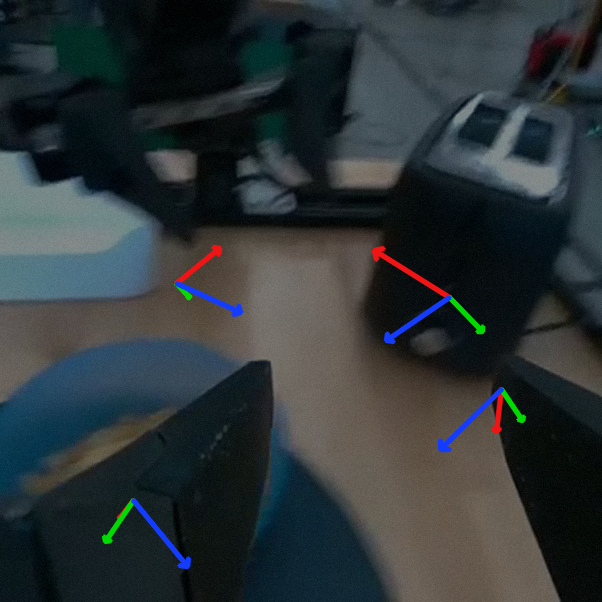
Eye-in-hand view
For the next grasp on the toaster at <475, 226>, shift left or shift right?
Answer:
right
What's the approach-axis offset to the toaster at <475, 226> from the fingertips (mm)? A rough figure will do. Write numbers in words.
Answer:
two hundred ninety-four millimetres
